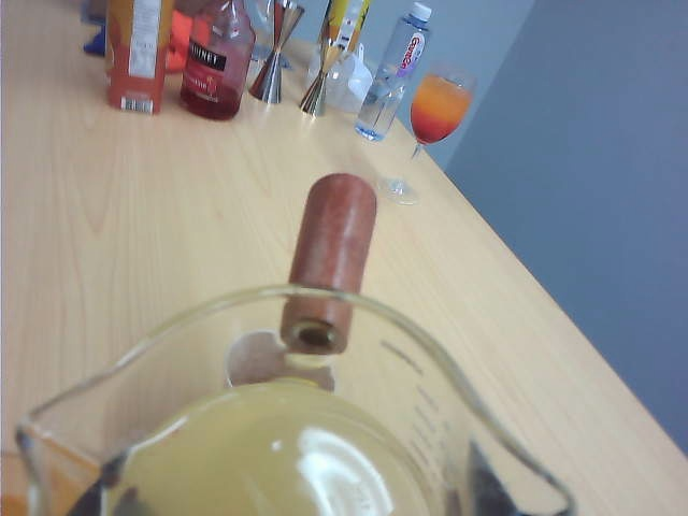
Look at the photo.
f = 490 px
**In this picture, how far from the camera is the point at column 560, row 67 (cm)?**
Approximately 207.7 centimeters

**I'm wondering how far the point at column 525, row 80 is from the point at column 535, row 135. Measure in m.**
Approximately 0.300 meters

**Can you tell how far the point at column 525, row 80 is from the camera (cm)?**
Approximately 226.6 centimeters

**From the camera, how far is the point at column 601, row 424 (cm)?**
Approximately 53.5 centimeters

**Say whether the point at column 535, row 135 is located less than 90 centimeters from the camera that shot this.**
No

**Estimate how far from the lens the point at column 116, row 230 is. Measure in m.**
Approximately 0.494 meters

